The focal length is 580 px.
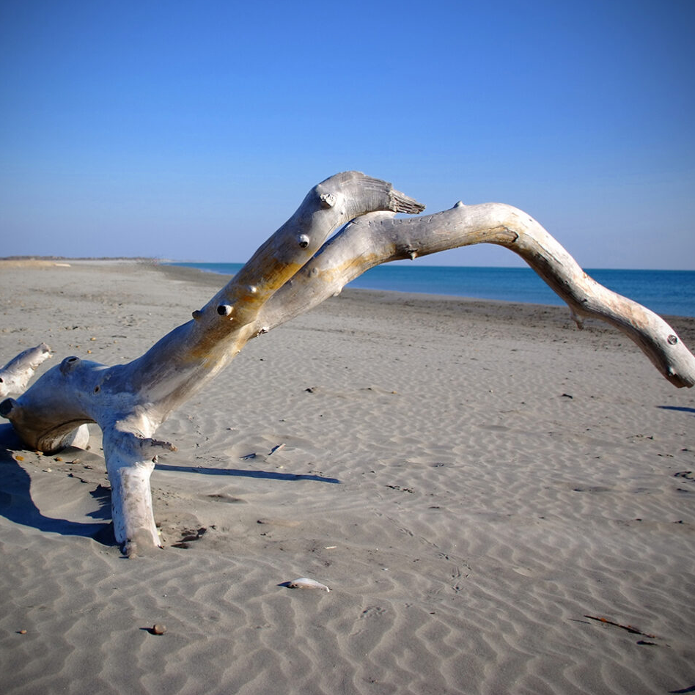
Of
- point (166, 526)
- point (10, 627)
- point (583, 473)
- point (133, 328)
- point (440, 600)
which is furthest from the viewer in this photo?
point (133, 328)

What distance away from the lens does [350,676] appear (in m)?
2.62

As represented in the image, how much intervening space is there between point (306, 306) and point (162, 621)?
212 cm

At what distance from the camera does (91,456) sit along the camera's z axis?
5.38 metres

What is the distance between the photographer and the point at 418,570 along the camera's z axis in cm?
376

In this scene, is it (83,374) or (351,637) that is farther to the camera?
(83,374)

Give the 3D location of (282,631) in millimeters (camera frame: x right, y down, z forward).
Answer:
(-321, 1403, 2868)

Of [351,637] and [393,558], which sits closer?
[351,637]

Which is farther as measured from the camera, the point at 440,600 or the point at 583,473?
the point at 583,473

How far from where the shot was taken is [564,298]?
4.96 meters

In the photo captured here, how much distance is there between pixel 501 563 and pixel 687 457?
407cm

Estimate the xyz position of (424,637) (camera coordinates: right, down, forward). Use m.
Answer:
(0.39, 1.47, 2.96)

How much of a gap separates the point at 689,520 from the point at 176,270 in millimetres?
64640

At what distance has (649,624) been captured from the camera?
11.1 ft

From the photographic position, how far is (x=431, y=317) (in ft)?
75.9

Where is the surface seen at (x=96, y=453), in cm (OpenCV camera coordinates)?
(-241, 101, 553)

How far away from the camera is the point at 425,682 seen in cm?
264

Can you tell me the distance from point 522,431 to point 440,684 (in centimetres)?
527

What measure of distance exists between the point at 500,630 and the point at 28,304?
59.5 feet

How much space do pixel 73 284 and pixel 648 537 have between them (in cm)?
2919

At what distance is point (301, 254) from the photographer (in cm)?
339

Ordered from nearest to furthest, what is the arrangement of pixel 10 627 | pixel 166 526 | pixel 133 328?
pixel 10 627, pixel 166 526, pixel 133 328

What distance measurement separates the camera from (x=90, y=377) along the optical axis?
4358 millimetres
